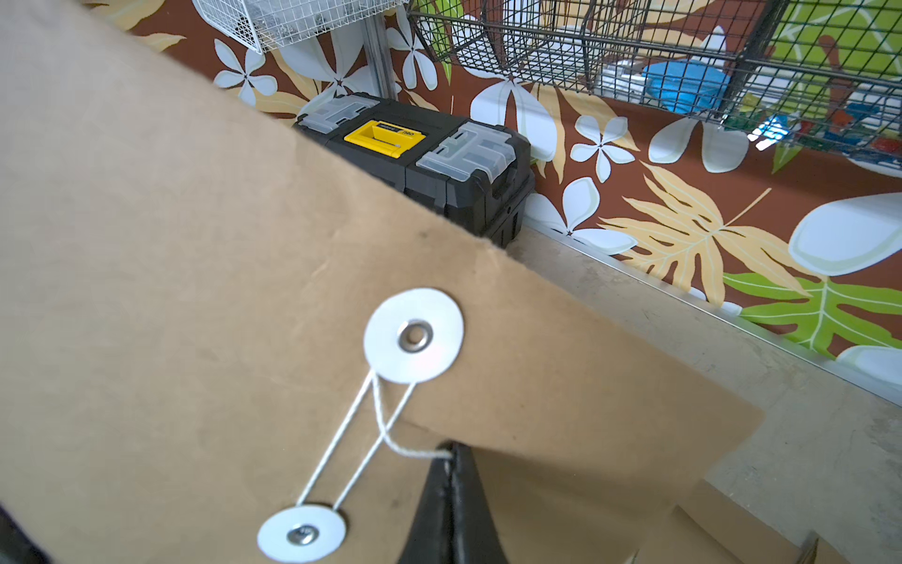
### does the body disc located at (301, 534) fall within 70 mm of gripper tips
yep

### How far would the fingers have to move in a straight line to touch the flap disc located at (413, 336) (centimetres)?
My estimate: 4.4 cm.

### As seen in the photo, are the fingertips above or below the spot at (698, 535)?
In the photo, the fingertips are above the spot at (698, 535).

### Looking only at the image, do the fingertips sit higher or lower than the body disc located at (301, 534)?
In the image, the fingertips appear higher than the body disc located at (301, 534).

